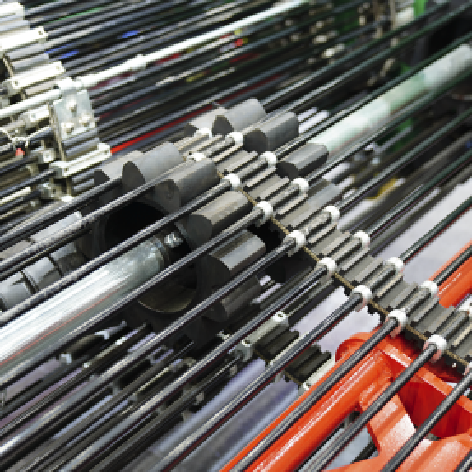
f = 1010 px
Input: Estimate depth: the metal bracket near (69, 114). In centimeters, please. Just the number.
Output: 139.6
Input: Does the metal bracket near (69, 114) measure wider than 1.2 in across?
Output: yes
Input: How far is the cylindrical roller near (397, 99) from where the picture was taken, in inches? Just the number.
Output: 60.9
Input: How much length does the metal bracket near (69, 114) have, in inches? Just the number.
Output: 4.3
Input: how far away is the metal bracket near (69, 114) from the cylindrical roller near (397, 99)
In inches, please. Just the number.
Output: 19.9
